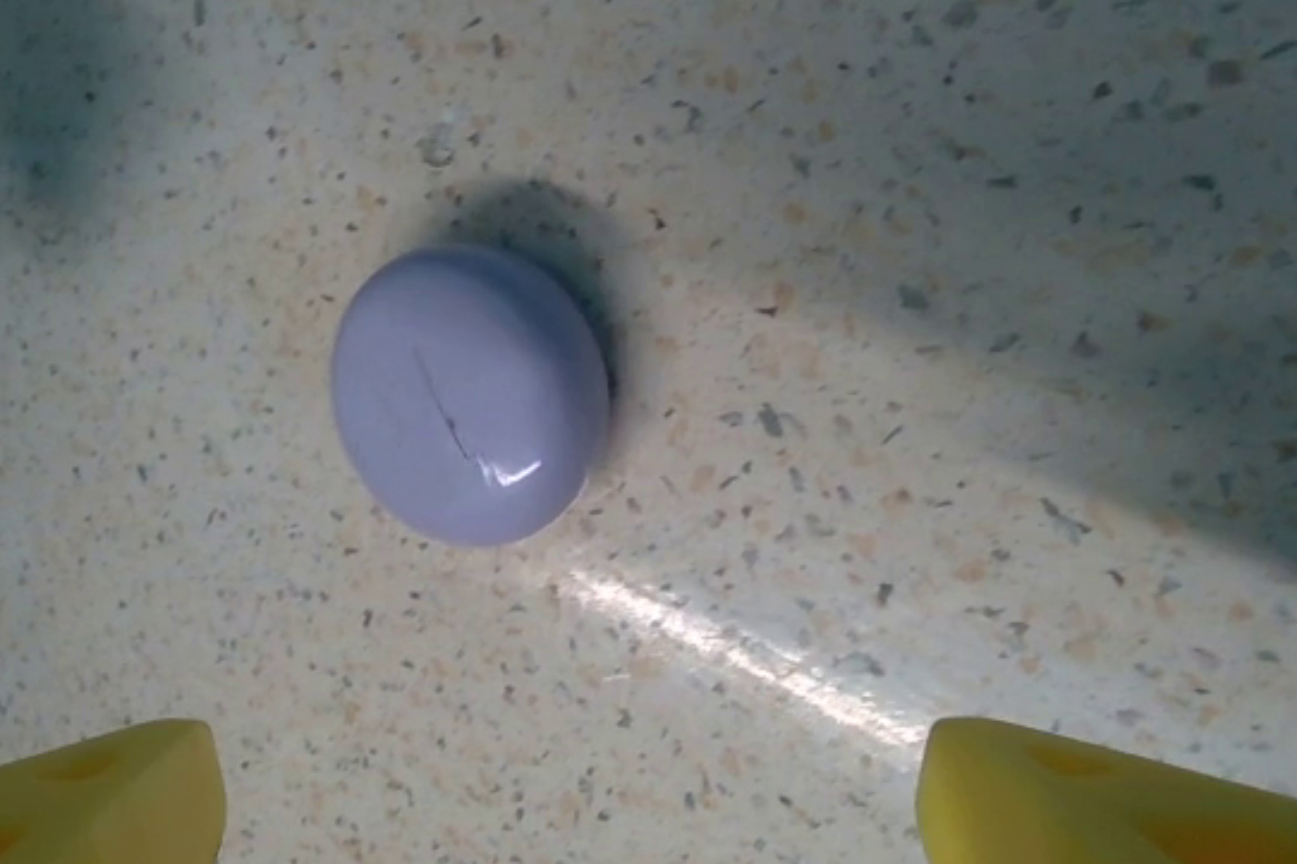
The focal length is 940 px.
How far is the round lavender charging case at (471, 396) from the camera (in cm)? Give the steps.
Real span ≈ 4.7 cm
Opposite edges: (471, 247), (471, 544)
Span in the image = 544 − 247 = 297 px
Depth = focal length × real span / span in the image = 940 × 4.7 / 297 = 14.9 cm
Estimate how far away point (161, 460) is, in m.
0.218
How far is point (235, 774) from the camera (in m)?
0.228
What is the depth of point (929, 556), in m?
0.130
